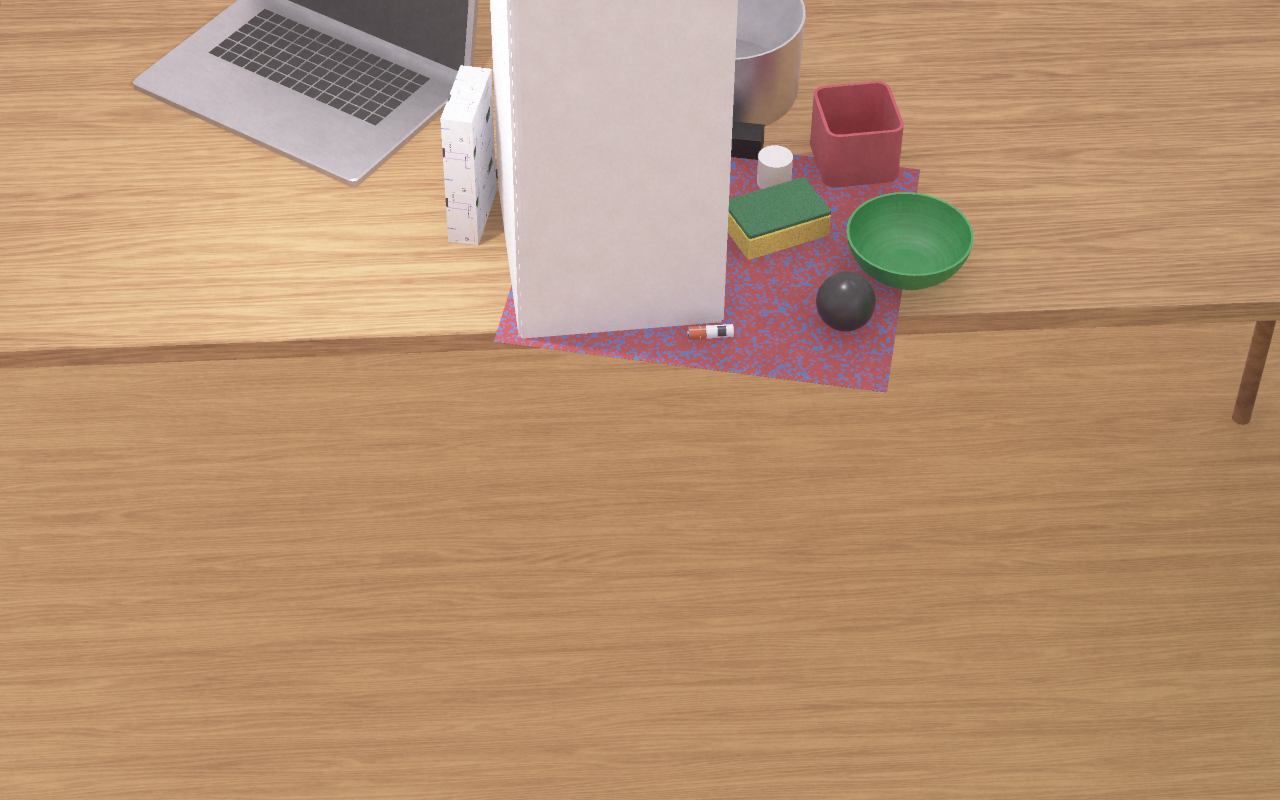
What is the distance between the camera and the ball near (x=845, y=301) in meters? Format: JSON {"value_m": 2.69}
How far is the bowl near (x=909, y=239) from where the picture was taken in meters? Format: JSON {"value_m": 2.84}
Next, the distance between the cylinder near (x=774, y=166) and the ball near (x=845, y=301). Give it in meters. Format: JSON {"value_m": 0.26}
